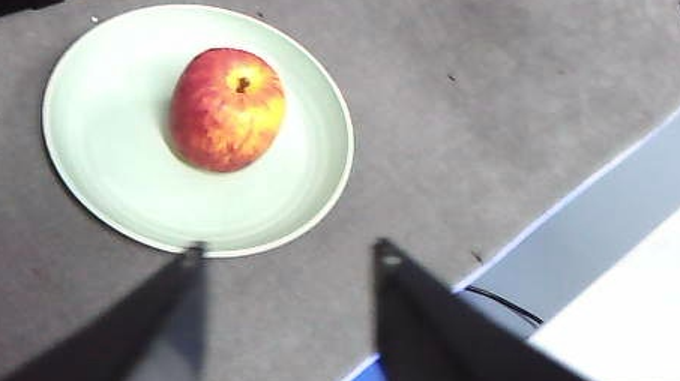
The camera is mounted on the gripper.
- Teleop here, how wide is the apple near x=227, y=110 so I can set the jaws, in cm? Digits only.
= 7
